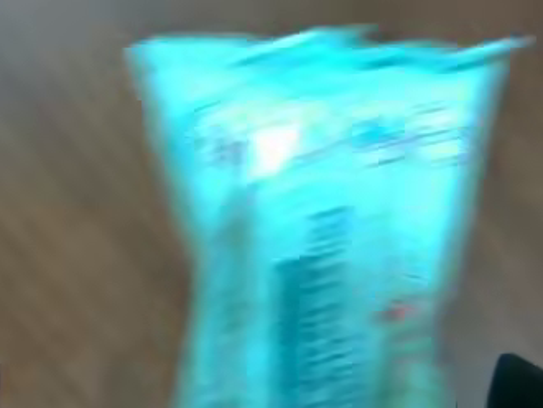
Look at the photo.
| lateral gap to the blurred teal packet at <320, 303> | 1.7 cm to the right |
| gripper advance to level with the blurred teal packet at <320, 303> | 2.5 cm |
